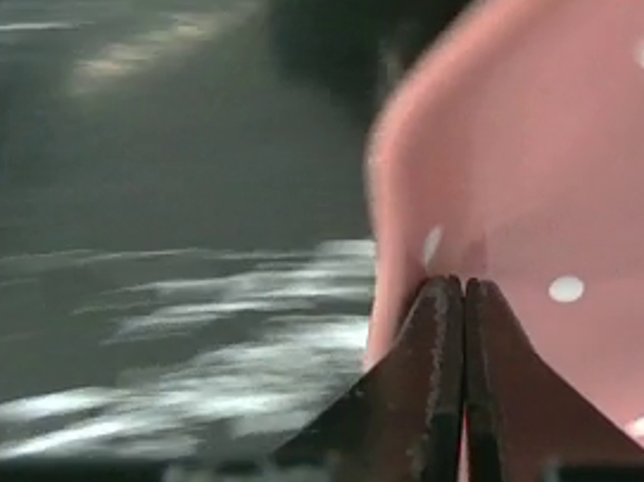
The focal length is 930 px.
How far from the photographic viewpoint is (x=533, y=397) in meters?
0.09

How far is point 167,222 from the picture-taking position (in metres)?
0.16

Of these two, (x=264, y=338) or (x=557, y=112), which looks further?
(x=264, y=338)

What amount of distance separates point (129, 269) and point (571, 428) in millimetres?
103

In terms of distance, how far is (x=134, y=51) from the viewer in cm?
14.0

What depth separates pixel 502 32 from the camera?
13.3cm

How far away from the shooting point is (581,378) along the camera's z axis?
180 mm

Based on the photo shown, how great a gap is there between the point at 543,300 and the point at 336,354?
4.2cm

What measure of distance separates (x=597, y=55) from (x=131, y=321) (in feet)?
0.32

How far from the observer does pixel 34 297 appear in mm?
175

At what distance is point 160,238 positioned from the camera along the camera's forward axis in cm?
16.5

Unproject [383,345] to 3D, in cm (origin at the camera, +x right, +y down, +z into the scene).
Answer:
(1.2, 1.9, 17.5)

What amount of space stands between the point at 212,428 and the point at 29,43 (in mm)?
90

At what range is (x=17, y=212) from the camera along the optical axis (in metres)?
0.16

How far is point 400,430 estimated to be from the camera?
0.282ft

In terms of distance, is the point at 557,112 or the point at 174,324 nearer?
the point at 557,112

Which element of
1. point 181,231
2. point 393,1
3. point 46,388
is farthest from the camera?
point 46,388

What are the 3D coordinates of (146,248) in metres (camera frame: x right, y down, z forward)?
(-0.029, 0.001, 0.166)

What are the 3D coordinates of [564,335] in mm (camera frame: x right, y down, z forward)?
(46, 18, 172)

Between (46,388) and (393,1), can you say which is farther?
(46,388)

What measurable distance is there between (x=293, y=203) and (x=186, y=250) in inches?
0.84

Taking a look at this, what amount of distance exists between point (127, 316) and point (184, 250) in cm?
2.0

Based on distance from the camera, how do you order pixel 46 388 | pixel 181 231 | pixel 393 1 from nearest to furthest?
pixel 393 1 < pixel 181 231 < pixel 46 388
